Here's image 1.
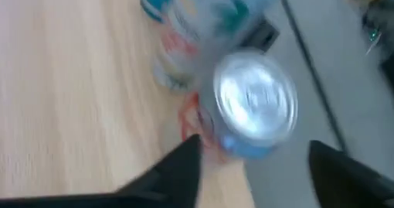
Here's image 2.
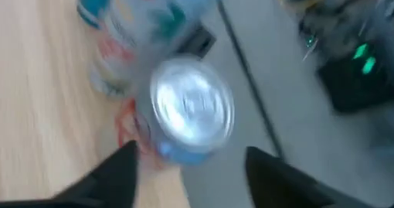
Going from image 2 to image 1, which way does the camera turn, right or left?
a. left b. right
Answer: a
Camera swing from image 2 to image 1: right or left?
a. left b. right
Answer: a
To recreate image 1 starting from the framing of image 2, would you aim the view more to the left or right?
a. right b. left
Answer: b
